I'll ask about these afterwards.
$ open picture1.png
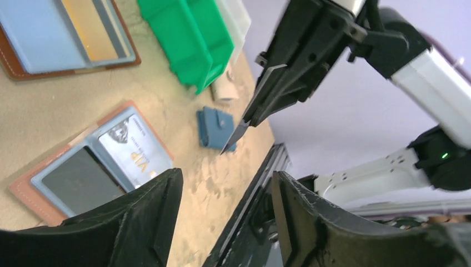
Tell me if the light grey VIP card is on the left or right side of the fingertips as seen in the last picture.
left
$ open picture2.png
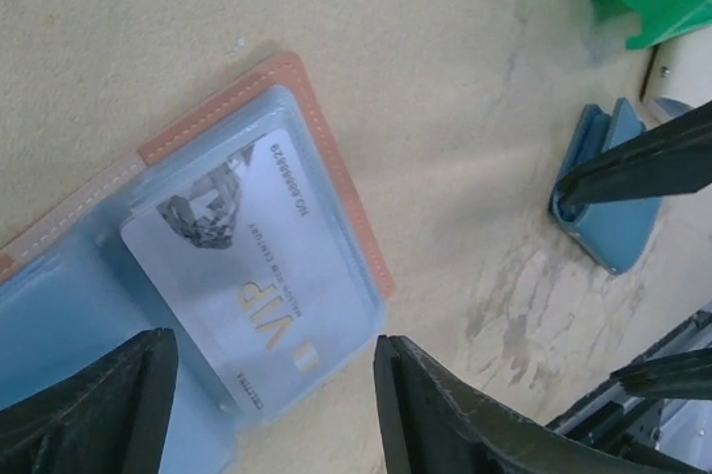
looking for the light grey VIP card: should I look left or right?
left
